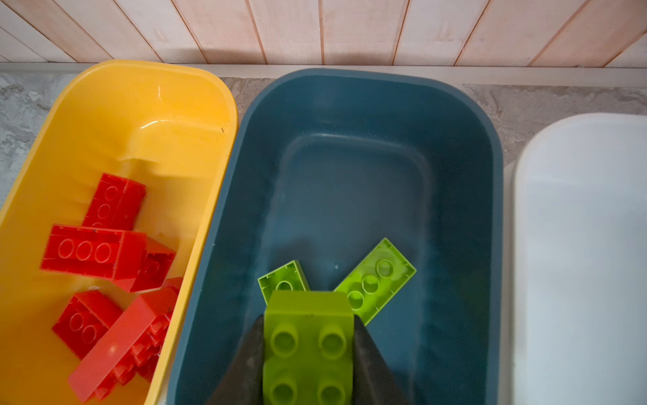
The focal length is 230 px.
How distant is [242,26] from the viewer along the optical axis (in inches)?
9.88

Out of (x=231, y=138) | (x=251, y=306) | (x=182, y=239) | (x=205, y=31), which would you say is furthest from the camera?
(x=205, y=31)

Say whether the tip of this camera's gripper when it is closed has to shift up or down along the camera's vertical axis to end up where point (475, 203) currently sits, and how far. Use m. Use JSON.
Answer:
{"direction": "up", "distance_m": 0.048}

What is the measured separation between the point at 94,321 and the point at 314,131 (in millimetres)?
233

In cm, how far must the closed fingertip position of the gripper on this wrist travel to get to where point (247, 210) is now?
9.6

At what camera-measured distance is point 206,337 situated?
0.140m

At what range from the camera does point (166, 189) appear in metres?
0.225

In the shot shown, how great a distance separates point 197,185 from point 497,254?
0.791ft

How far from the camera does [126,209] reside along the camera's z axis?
20.5 cm

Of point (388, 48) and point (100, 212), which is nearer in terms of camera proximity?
point (100, 212)

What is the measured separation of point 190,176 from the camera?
230 mm

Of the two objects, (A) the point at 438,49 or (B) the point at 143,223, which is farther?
(A) the point at 438,49

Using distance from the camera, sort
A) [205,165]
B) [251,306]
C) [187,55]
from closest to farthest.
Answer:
[251,306] → [205,165] → [187,55]

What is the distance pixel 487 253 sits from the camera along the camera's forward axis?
0.415 feet

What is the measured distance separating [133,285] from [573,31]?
1.366 feet

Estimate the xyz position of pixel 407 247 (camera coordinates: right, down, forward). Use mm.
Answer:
(81, 37, 187)

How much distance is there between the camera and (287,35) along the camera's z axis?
25.2cm

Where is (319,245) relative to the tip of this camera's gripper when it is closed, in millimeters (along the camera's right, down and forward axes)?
(7, -14, 100)

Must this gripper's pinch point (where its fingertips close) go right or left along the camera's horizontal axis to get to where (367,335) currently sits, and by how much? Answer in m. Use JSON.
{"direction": "right", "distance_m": 0.019}

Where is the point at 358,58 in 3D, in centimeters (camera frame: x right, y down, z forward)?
(5.6, -15.2, 26.2)

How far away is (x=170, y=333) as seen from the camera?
129 mm

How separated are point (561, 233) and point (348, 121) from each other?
0.186m

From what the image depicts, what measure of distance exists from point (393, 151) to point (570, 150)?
11.1 centimetres

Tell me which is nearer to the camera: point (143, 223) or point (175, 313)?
point (175, 313)

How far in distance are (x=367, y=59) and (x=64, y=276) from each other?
0.354 metres

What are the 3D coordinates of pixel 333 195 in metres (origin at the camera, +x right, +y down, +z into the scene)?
(0.020, -0.004, 0.205)

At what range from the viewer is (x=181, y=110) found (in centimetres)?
23.1
